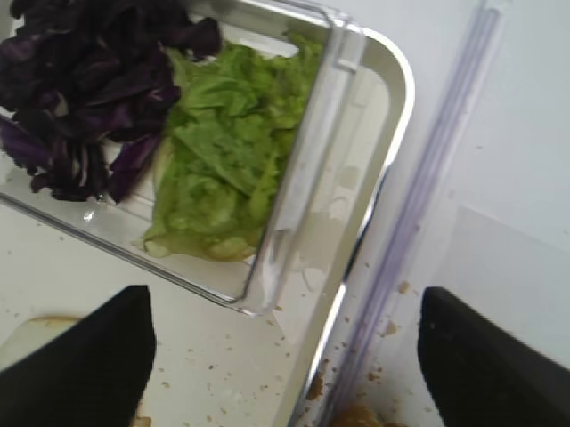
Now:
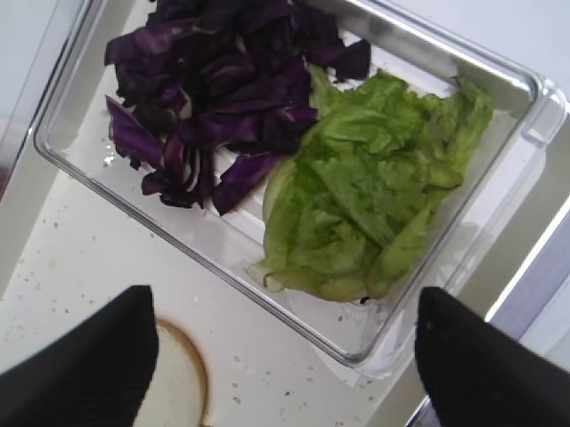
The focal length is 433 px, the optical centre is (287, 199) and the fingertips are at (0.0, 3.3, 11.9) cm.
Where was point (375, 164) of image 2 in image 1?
[232, 123]
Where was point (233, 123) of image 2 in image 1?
[108, 113]
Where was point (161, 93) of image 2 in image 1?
[39, 98]
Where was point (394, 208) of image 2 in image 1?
[256, 160]
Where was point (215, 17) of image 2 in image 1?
[67, 18]
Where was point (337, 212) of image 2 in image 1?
[210, 174]
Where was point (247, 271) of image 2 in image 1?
[133, 244]
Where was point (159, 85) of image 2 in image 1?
[34, 91]
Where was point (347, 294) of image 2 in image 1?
[238, 252]
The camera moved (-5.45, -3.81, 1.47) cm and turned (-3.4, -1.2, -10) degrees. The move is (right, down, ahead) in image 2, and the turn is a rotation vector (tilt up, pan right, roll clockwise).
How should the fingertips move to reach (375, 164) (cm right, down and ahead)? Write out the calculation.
In image 1: (232, 123)
Lens distortion: small
Corrected for the turn = (232, 123) rotated by (3.4, 1.2, 10) degrees = (257, 89)
Parallax in x = 257 − 375 = -118 px
Pixels from centre = 257 − 287 = -30 px
Depth = (focal length × move right − pixels from centre × move ahead) ÷ parallax = (433 × (-5.45) − (-30) × 1.47) ÷ (-118) = (-2359.85 − (-44.1)) ÷ (-118) = -2315.75 ÷ (-118) = 19.6 cm
Right of the camera = (x − centre x) × depth ÷ focal length = (375 − 287) × 19.6 ÷ 433 = 4.0 cm
Down from the camera = (y − centre y) × depth ÷ focal length = (164 − 199) × 19.6 ÷ 433 = -1.6 cm
From the fingertips = (right, down, depth) − fingertips = (4.0, -1.6, 19.6) − (0.0, 3.3, 11.9) = (4.0, -4.9, 7.7) cm
Between the fingers? no
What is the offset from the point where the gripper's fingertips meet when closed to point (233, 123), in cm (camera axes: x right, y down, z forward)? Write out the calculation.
In image 1: (108, 113)
Lens distortion: small
Corrected for the turn = (108, 113) rotated by (3.4, 1.2, 10) degrees = (136, 57)
Parallax in x = 136 − 233 = -97 px
Pixels from centre = 136 − 287 = -151 px
Depth = (focal length × move right − pixels from centre × move ahead) ÷ parallax = (433 × (-5.45) − (-151) × 1.47) ÷ (-97) = (-2359.85 − (-221.97)) ÷ (-97) = -2137.88 ÷ (-97) = 22.0 cm
Right of the camera = (x − centre x) × depth ÷ focal length = (233 − 287) × 22.0 ÷ 433 = -2.7 cm
Down from the camera = (y − centre y) × depth ÷ focal length = (123 − 199) × 22.0 ÷ 433 = -3.9 cm
From the fingertips = (right, down, depth) − fingertips = (-2.7, -3.9, 22.0) − (0.0, 3.3, 11.9) = (-2.7, -7.2, 10.1) cm
Between the fingers? no
